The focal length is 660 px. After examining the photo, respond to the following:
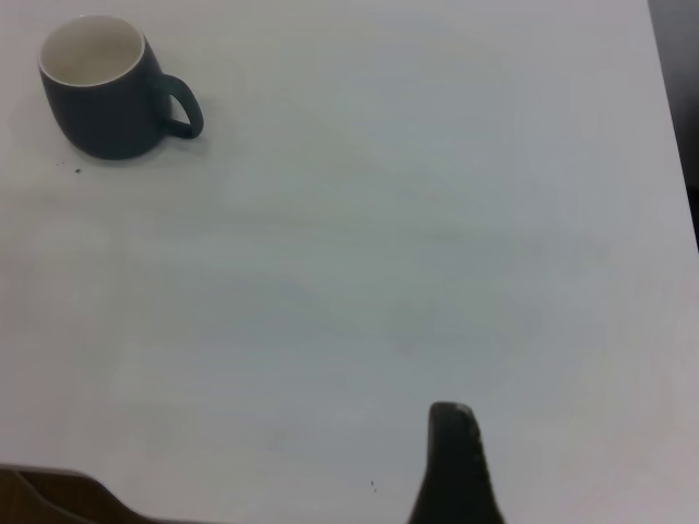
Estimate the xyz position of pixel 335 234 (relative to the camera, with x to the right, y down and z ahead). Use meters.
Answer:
(-0.006, -0.028, 0.545)

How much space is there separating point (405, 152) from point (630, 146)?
0.656 ft

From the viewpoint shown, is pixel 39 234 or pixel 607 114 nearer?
pixel 39 234

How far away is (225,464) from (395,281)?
0.615 ft

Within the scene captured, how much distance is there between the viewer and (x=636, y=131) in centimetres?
60.4

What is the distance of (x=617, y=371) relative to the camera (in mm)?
493

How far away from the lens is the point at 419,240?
0.544 m

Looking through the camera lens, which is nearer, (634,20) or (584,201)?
(584,201)

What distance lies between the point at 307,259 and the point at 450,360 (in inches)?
5.45

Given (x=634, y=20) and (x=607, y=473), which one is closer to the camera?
(x=607, y=473)

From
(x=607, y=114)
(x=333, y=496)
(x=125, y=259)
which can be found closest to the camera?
(x=333, y=496)

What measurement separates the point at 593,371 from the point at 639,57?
33.7cm

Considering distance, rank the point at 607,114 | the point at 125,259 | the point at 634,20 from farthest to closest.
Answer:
the point at 634,20
the point at 607,114
the point at 125,259

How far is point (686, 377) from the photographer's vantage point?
49.2 cm

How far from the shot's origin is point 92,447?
0.459 meters

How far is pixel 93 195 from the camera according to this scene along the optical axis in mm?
558

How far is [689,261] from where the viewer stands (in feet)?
1.770

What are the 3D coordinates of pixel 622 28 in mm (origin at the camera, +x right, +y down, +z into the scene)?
(277, -238, 667)

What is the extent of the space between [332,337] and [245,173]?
0.171 metres

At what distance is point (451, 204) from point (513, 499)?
0.784 feet

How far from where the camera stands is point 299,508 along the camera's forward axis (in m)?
0.443

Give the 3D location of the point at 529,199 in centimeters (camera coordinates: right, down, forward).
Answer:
(15.7, -5.8, 56.6)

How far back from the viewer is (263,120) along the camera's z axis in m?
0.602
